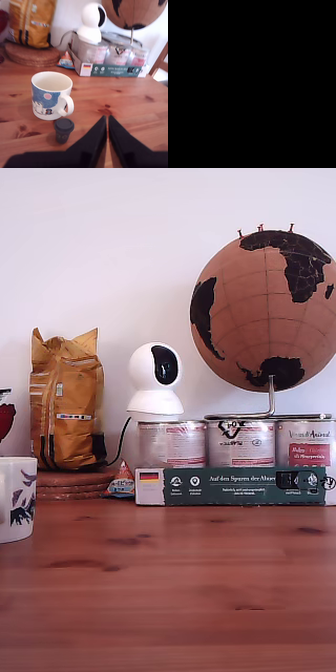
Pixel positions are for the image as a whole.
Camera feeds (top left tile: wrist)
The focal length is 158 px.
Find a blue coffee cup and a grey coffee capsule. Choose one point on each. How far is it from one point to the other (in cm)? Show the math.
Blue coffee cup: pixel (51, 95), depth ≈ 30.5 cm
Grey coffee capsule: pixel (64, 130), depth ≈ 28.1 cm
Offset across the image ≈ 6.6 cm
Depth offset = 30.5 − 28.1 = 2.4 cm
Distance = √(offset across the image² + depth offset²) = √(6.6² + 2.4²) = 7.0 cm
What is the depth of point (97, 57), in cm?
54.8
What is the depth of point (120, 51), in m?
0.57
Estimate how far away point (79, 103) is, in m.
0.42
